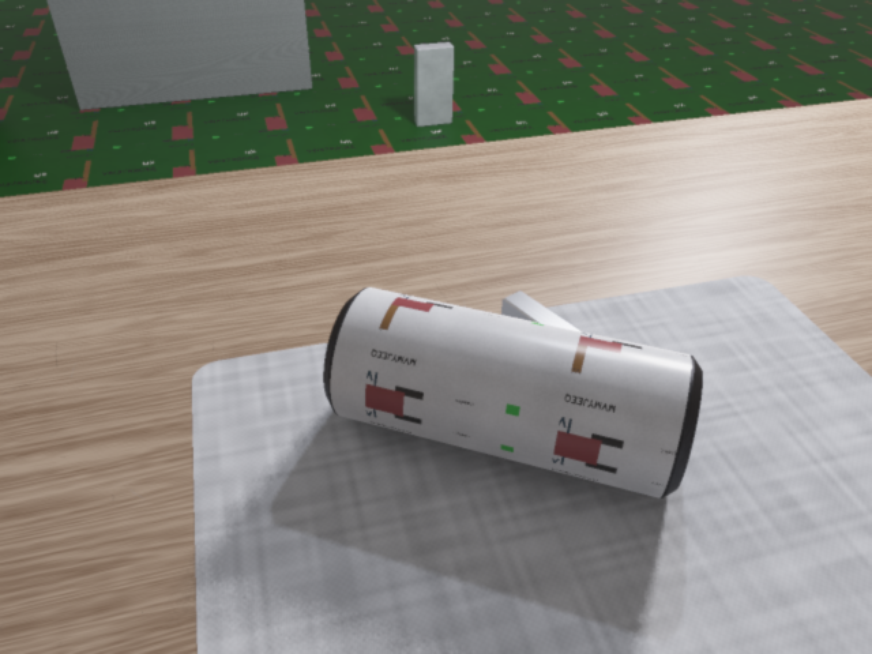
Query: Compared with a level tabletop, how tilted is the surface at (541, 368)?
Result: 26°
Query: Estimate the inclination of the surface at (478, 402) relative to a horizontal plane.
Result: 63°
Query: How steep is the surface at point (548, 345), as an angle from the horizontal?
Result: 4°
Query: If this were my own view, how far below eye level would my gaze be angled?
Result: 39°
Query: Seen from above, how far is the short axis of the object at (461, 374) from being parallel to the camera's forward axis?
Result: 18°
